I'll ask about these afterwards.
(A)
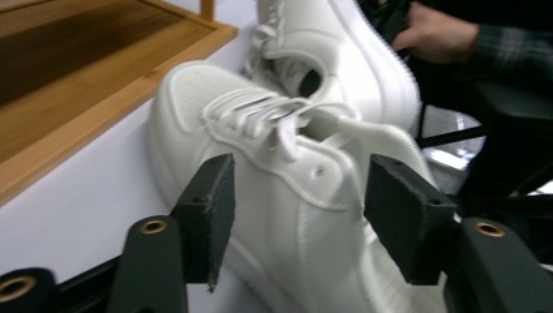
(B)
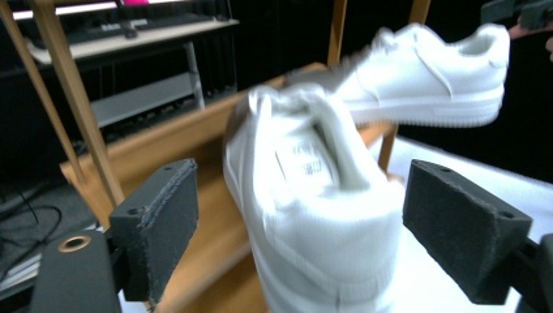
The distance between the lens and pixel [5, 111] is 51.0 in.
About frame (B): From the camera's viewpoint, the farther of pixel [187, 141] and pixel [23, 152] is pixel [23, 152].
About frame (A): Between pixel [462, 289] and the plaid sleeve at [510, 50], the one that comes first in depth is pixel [462, 289].
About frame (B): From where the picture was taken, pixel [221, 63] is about 90.4 in away.
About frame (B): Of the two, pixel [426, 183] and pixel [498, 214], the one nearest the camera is pixel [498, 214].
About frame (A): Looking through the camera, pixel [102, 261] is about 6.7 in away.
